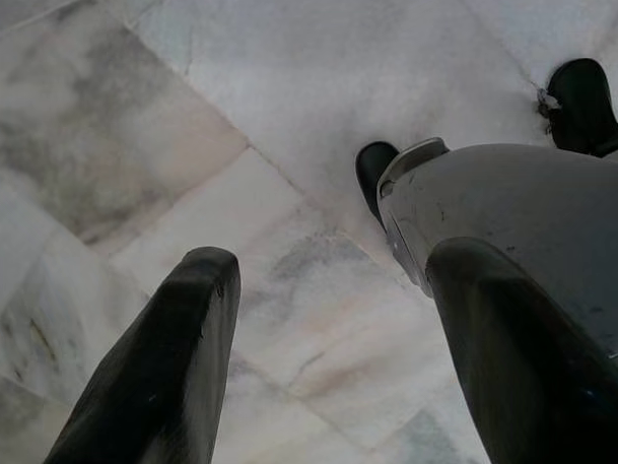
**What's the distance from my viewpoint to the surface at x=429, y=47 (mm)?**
I'd say 545 mm.

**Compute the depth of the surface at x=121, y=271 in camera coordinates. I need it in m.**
0.664 m or so.

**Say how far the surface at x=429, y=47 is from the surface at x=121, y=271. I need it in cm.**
It comes to 57.0 cm.

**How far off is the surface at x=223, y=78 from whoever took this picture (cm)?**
It's roughly 57.3 cm from the lens.

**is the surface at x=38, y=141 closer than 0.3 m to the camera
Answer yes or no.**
No.

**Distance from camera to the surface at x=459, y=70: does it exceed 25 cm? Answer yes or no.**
Yes.

